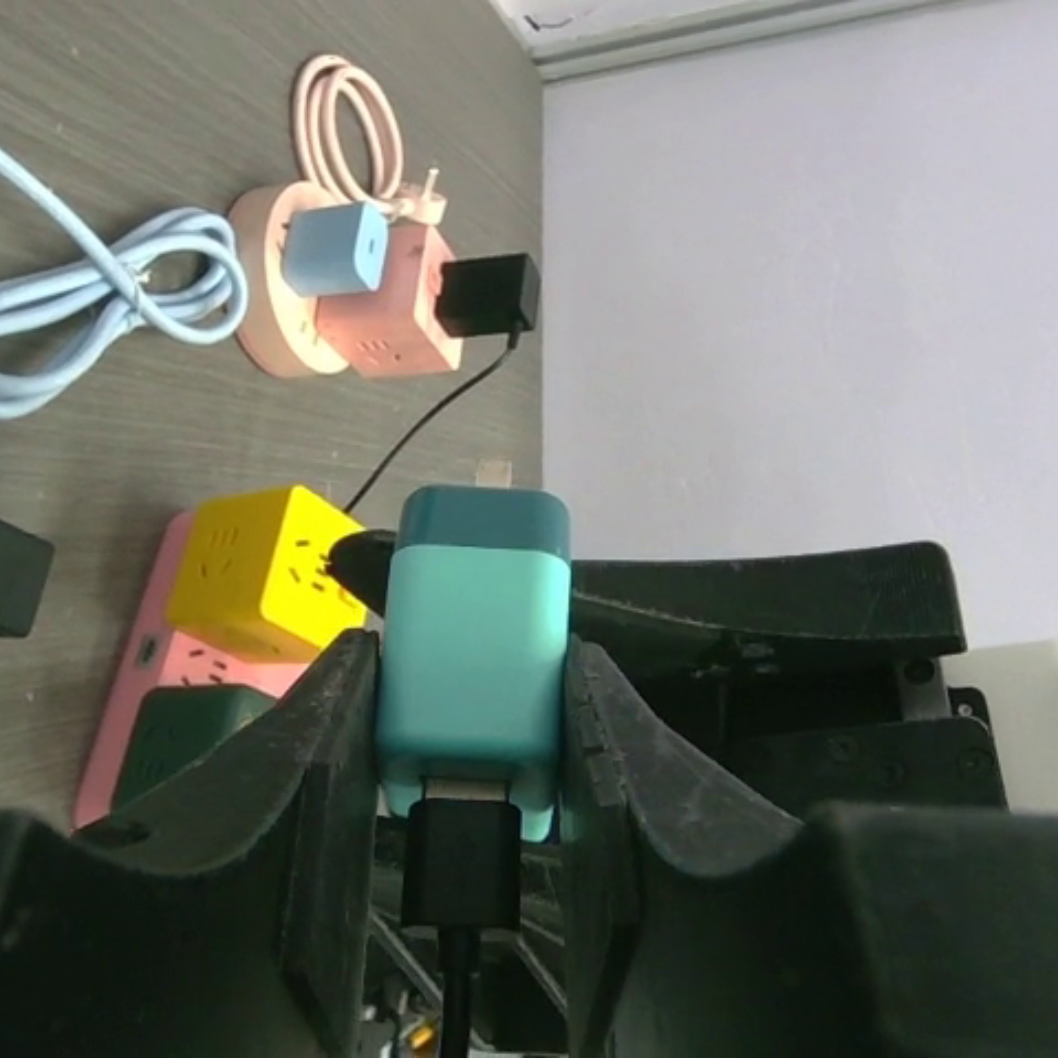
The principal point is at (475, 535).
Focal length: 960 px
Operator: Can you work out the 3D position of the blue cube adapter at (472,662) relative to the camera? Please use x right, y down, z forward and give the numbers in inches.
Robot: (0.0, 0.6, 4.9)
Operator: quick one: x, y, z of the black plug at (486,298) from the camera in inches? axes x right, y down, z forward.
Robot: (0.2, -4.8, 19.2)
